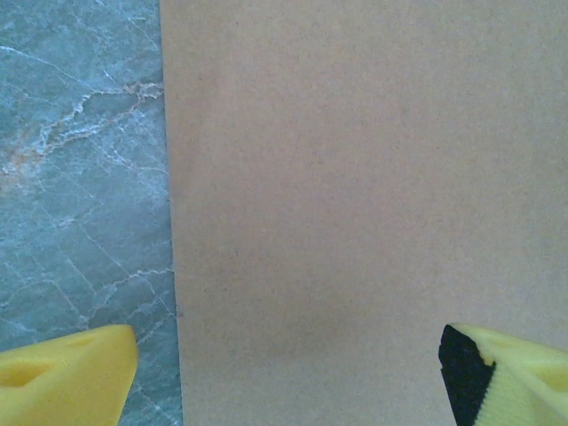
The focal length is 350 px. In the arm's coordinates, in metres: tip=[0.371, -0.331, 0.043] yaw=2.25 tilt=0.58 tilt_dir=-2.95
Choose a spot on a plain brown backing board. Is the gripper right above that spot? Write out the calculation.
Plain brown backing board: at (367, 150)
Where the gripper would land: (262, 320)
Offset right in the picture ≈ 0.039 m
Offset up in the picture ≈ 0.060 m
Picture right, in the arm's axes = (cos(yaw), sin(yaw)) = (cos(2.25), sin(2.25)) = (-0.628, 0.778)
Picture up, in the arm's axes = (-sin(yaw), cos(yaw)) = (-0.778, -0.628)
Move = offset right × picture right + offset up × picture up = 0.039 × (-0.628, 0.778) + 0.060 × (-0.778, -0.628) = (-0.071, -0.007) m
Goal = tip + move = (0.371, -0.331) + (-0.071, -0.007) = (0.300, -0.338) m
Length of the move = √((-0.071)² + (-0.007)²) = 0.071 m
Lined up (within 0.02 m)? 0.071 ≥ 0.02, so no
